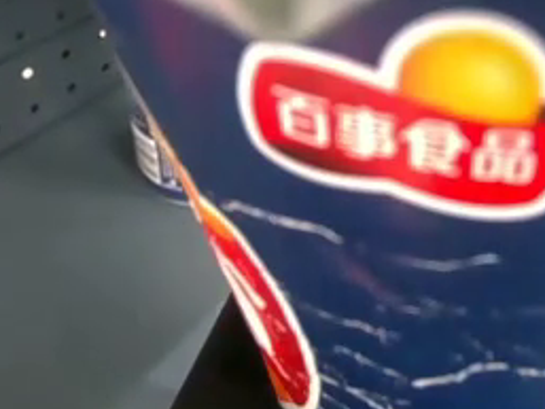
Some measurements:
- Tell me the distance from the camera to the spot at pixel column 77, row 395. Reply in plain English.
- Looks like 317 mm.
- Tell me the distance from the camera to the spot at pixel column 211, row 301. Reply in plain English.
- Looks like 352 mm.
- Tell me the distance from the camera to the spot at pixel column 164, row 249. Reply in plain English.
- Looks like 372 mm.
- Tell me the distance from the camera to the spot at pixel column 119, row 272. Reply in plain English.
- Looks like 361 mm.
- Tell me the distance from the camera to the spot at pixel column 20, row 58. Reply in plain English.
- Looks like 377 mm.
- Tell me the distance from the camera to the spot at pixel column 172, row 287. Reply in plain English.
- Looks like 357 mm.
- camera to the spot at pixel column 160, row 198 distance pls
Reply in plain English.
- Depth: 393 mm.
